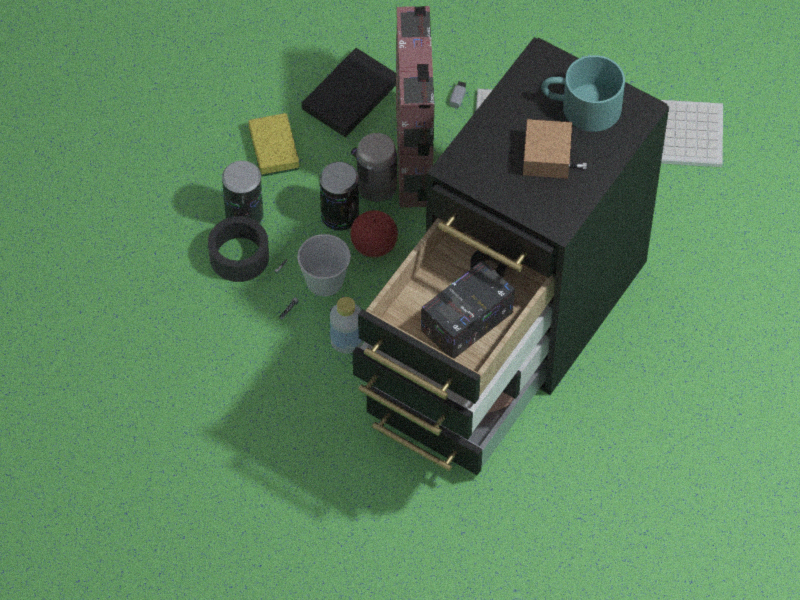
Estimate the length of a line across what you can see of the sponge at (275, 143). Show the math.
Physical span ~ 7.0 cm
Edges: (254, 149), (292, 140)
Span in pixels = sqrt((292 - 254)**2 + (149 - 140)**2) = 39 px
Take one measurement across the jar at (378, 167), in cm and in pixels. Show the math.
Physical span ~ 6.6 cm
Edges: (357, 167), (396, 167)
Span in pixels = 396 - 357 = 39 px
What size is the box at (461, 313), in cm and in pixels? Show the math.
Physical span ~ 14.6 cm
Edges: (430, 338), (504, 281)
Span in pixels = sqrt((504 - 430)**2 + (338 - 281)**2) = 93 px
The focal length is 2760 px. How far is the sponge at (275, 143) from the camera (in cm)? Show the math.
Depth = focal length * physical span / span in pixels = 2760 * 7.0 / 39 = 495.4 cm
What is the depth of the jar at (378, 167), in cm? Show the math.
Depth = focal length * physical span / span in pixels = 2760 * 6.6 / 39 = 467.1 cm
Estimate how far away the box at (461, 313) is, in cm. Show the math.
Depth = focal length * physical span / span in pixels = 2760 * 14.6 / 93 = 433.3 cm
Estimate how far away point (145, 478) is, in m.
4.488
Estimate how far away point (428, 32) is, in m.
4.588
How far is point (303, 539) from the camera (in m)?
4.430
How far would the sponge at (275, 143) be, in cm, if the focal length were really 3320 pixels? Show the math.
Depth = focal length * physical span / span in pixels = 3320 * 7.0 / 39 = 595.9 cm
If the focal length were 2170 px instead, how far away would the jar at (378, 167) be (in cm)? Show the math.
Depth = focal length * physical span / span in pixels = 2170 * 6.6 / 39 = 367.2 cm
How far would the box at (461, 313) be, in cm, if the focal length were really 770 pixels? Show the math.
Depth = focal length * physical span / span in pixels = 770 * 14.6 / 93 = 120.9 cm
